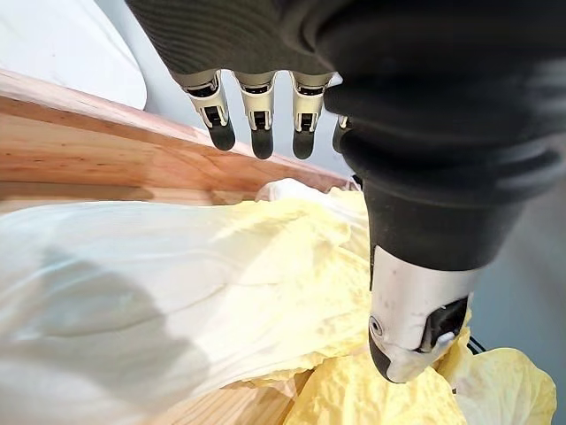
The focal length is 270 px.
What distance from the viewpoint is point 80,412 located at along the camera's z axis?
9.4cm

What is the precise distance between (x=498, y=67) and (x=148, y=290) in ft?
0.453

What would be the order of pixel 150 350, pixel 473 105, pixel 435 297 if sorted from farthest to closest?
pixel 150 350 → pixel 435 297 → pixel 473 105

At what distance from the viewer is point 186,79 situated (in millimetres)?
100

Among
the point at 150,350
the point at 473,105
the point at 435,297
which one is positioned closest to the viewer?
the point at 473,105

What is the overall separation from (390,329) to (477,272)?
0.097 feet

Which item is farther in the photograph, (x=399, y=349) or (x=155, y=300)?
(x=155, y=300)

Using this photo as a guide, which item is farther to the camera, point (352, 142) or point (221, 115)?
point (221, 115)

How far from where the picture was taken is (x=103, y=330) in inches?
4.17

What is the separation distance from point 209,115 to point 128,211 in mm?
65

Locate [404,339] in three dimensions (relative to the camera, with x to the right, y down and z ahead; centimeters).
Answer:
(3.3, 3.5, 7.9)

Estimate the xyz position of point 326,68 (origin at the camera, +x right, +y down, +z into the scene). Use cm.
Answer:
(1.2, -4.9, 8.7)

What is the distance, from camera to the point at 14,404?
0.278 feet

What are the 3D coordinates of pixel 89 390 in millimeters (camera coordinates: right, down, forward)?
(-73, 61, 97)

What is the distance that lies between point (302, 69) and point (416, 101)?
50mm

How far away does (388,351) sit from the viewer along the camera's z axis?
8.4 cm

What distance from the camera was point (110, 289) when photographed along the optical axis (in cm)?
11.4

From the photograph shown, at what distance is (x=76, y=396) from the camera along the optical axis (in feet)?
0.310

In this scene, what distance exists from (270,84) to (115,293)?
12.1 cm

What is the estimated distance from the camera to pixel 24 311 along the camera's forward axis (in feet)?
0.311

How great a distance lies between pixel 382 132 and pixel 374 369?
0.187 m

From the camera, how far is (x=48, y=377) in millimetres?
91

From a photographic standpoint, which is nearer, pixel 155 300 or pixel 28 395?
pixel 28 395
